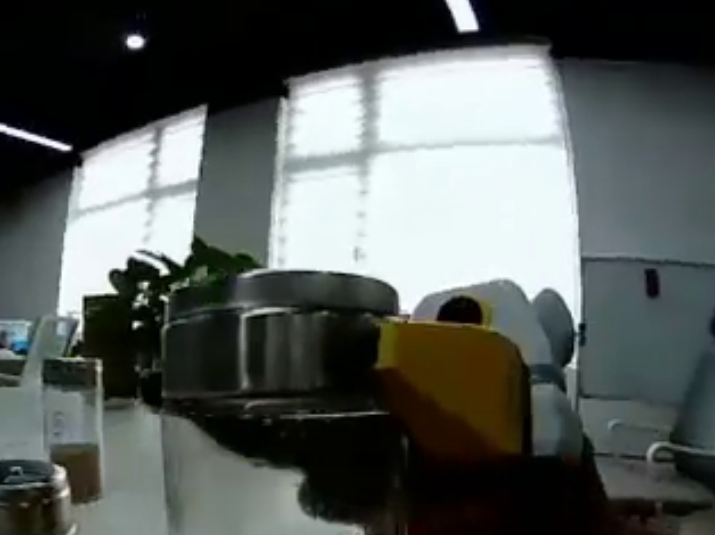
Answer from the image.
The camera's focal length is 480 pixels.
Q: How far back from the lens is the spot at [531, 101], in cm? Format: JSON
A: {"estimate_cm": 240.6}
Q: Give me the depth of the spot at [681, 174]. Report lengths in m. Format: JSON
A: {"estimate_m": 1.949}
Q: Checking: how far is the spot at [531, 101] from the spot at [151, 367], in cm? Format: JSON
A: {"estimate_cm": 232.5}
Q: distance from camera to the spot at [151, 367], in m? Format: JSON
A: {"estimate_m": 0.938}
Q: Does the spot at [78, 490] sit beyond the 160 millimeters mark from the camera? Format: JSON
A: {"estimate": true}
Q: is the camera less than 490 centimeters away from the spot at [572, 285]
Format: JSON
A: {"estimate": true}
